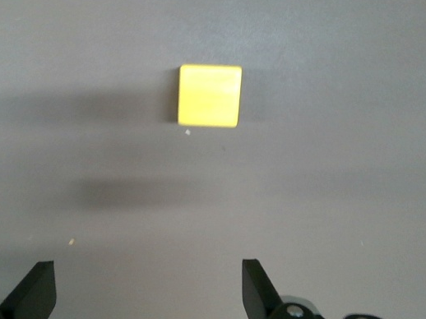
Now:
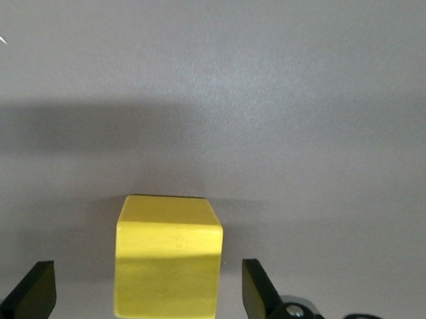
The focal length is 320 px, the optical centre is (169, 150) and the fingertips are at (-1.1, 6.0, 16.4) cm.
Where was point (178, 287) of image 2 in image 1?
[214, 104]
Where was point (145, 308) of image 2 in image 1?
[196, 117]
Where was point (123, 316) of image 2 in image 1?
[184, 122]
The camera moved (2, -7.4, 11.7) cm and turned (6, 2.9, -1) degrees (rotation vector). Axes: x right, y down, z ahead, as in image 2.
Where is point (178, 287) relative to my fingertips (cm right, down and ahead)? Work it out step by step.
Match in image 1: (214, 104)
Lens distortion: small
Corrected for the turn = (214, 104) rotated by (-6, -2.9, 1) degrees = (198, 139)
Shift in y = 139 − 287 = -148 px
Pixels from centre = 139 − 150 = -11 px
Depth = (focal length × move down − pixels from centre × move ahead) / shift = (320 × (-7.4) − (-11) × 11.7) / (-148) = (-2368 − (-128.7)) / (-148) = -2239.3 / (-148) = 15.1 cm
Right of the camera = (x − centre x) × depth / focal length = (178 − 169) × 15.1 / 320 = 0.4 cm
Down from the camera = (y − centre y) × depth / focal length = (287 − 150) × 15.1 / 320 = 6.5 cm
Offset = (right, down, depth) − fingertips = (0.4, 6.5, 15.1) − (-1.1, 6.0, 16.4) = (1.5, 0.5, -1.3) cm
Between the fingers? yes
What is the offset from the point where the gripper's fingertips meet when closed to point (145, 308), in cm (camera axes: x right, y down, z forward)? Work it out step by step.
Match in image 1: (196, 117)
Lens distortion: small
Corrected for the turn = (196, 117) rotated by (-6, -2.9, 1) degrees = (180, 151)
Shift in y = 151 − 308 = -157 px
Pixels from centre = 151 − 150 = 1 px
Depth = (focal length × move down − pixels from centre × move ahead) / shift = (320 × (-7.4) − 1 × 11.7) / (-157) = (-2368 − 11.7) / (-157) = -2379.7 / (-157) = 15.2 cm
Right of the camera = (x − centre x) × depth / focal length = (145 − 169) × 15.2 / 320 = -1.1 cm
Down from the camera = (y − centre y) × depth / focal length = (308 − 150) × 15.2 / 320 = 7.5 cm
Offset = (right, down, depth) − fingertips = (-1.1, 7.5, 15.2) − (-1.1, 6.0, 16.4) = (0.0, 1.5, -1.2) cm
Between the fingers? maybe
